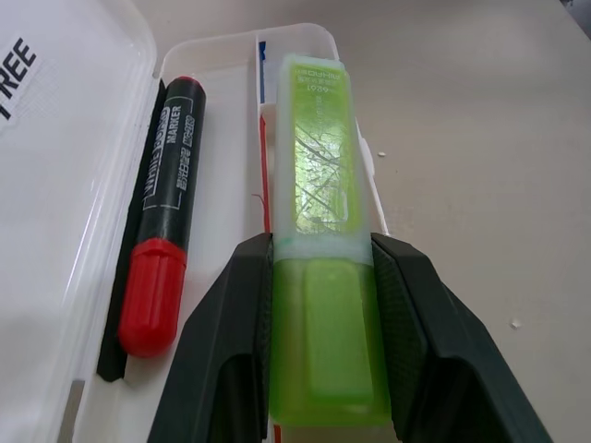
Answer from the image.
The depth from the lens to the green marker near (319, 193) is 10cm.
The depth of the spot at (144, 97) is 16cm.
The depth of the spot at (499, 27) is 21cm.
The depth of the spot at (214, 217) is 15cm.
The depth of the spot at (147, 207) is 13cm.
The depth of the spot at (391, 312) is 8cm.
